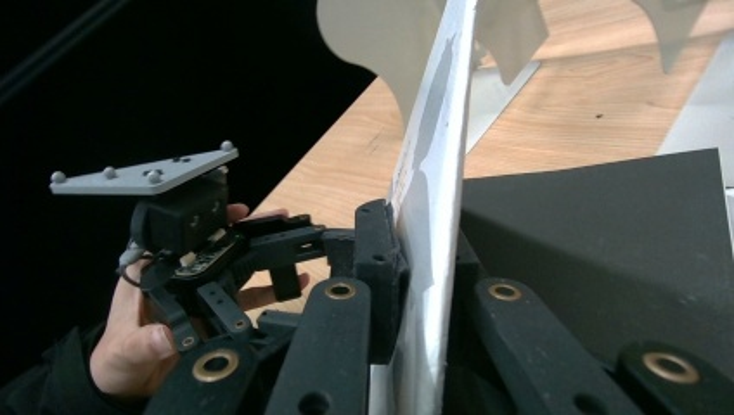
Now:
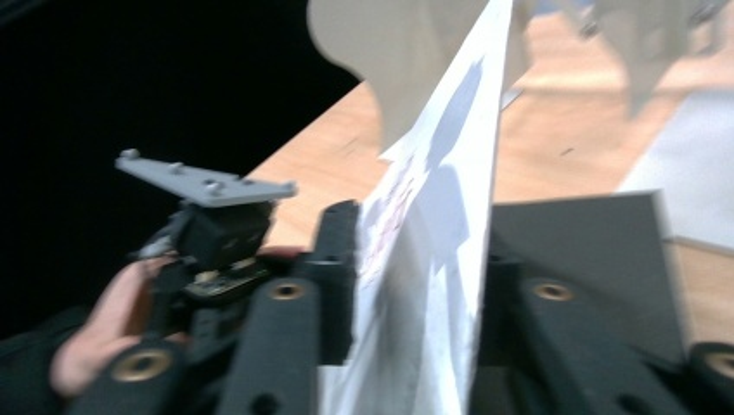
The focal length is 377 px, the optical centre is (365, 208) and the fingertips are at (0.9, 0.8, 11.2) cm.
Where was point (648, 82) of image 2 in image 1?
[677, 32]
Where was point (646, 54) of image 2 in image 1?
[671, 3]
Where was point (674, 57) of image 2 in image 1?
[704, 1]
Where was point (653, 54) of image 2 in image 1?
[680, 1]
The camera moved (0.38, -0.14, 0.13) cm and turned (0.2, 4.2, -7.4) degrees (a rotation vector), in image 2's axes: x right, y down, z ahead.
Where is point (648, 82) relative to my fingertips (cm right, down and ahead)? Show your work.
Same point in image 1: (677, 32)
Lens distortion: small
Without the rotation = (677, 32) rotated by (-0.2, -4.2, 7.4) degrees = (651, 81)
Parallax in x = 651 - 648 = 3 px, too small to triangulate
Depth ≈ 24.0 cm
Right of the camera ≈ 18.2 cm
Down from the camera ≈ -8.2 cm
From the fingertips = (right, down, depth) - fingertips = (18.2, -8.2, 24.0) - (0.9, 0.8, 11.2) = (17.3, -9.0, 12.8) cm
Between the fingers? no
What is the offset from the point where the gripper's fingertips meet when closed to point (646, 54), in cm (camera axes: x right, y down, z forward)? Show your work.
Same point in image 1: (671, 3)
Lens distortion: small
Without the rotation = (671, 3) rotated by (-0.2, -4.2, 7.4) degrees = (649, 53)
Parallax in x = 649 - 646 = 3 px, too small to triangulate
Depth ≈ 23.1 cm
Right of the camera ≈ 17.4 cm
Down from the camera ≈ -9.6 cm
From the fingertips = (right, down, depth) - fingertips = (17.4, -9.6, 23.1) - (0.9, 0.8, 11.2) = (16.5, -10.4, 11.9) cm
Between the fingers? no
